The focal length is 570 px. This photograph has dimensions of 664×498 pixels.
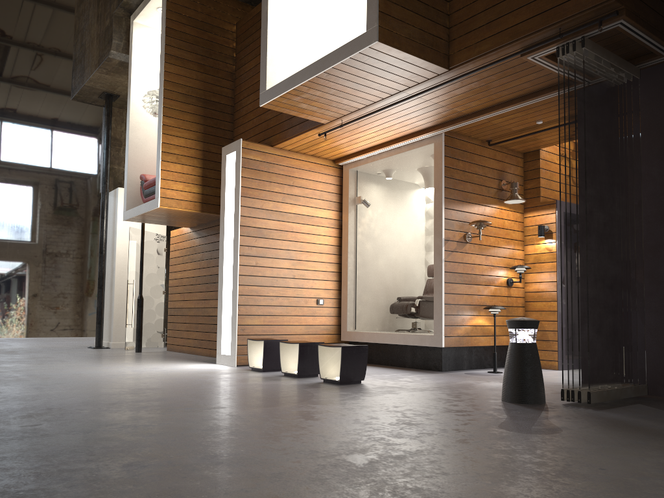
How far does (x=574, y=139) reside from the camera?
4.78m

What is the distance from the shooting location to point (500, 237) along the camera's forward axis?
25.8 feet

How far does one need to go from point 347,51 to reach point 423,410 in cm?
328

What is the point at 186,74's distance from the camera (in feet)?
28.3

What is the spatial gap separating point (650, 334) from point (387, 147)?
4.09 meters

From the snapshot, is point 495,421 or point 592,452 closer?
point 592,452

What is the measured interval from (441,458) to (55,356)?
7960 mm

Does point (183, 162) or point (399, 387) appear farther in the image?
point (183, 162)

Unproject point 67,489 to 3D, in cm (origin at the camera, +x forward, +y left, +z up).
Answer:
(222, 102, -82)

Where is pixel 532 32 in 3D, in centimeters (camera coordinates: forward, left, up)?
(483, -169, 206)

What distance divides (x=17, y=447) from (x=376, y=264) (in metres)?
6.56

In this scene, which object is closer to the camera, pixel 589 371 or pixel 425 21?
pixel 589 371

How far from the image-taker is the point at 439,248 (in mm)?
7190

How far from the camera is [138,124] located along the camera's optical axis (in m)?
9.64

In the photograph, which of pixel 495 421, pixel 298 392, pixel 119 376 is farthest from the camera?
pixel 119 376

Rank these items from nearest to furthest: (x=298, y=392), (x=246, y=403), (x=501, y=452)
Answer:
(x=501, y=452) < (x=246, y=403) < (x=298, y=392)

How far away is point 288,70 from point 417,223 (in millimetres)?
3817

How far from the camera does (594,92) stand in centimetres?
476

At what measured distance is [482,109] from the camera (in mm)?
6563

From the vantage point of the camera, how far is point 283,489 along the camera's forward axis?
7.39ft

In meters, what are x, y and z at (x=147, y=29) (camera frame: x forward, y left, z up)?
(9.82, 3.15, 4.24)

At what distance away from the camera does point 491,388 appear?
5658mm

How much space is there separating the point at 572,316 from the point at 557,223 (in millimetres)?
3533
